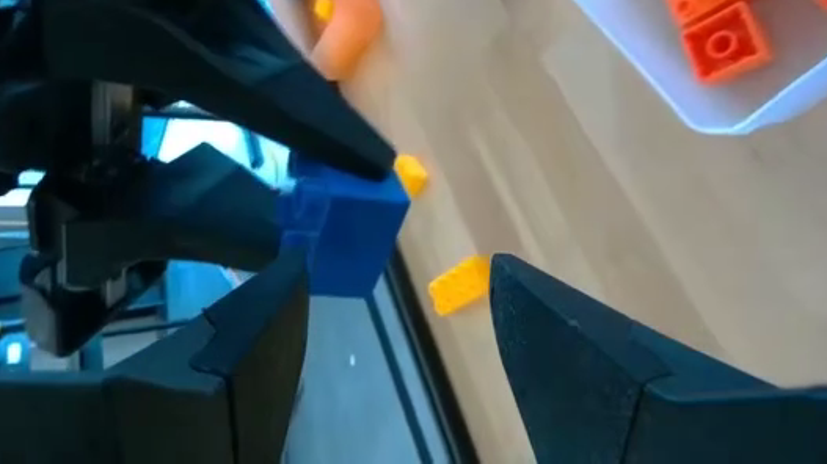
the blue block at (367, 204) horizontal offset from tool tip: left 0.3 inches
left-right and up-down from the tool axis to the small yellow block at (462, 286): right 3.3 inches, down 7.1 inches
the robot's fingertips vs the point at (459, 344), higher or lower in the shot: higher
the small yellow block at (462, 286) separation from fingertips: 14.1 inches
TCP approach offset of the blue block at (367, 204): 0.6 inches
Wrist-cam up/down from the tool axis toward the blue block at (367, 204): up
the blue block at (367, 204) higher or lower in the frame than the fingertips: higher
